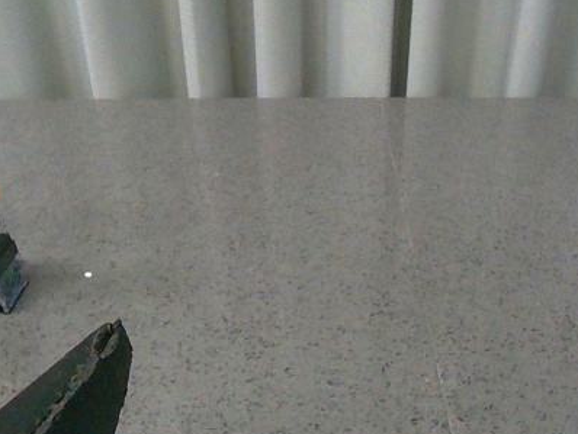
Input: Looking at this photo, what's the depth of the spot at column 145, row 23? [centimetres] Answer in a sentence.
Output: It's 69.0cm away.
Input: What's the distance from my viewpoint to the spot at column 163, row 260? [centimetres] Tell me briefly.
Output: 40.6cm or so.
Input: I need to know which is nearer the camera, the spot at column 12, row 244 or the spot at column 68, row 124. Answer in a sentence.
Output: The spot at column 12, row 244 is nearer.
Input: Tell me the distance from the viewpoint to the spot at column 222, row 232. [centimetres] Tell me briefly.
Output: 43.5cm, roughly.
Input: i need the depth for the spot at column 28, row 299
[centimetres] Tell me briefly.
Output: 37.0cm or so.
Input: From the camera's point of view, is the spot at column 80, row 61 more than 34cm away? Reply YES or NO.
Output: YES
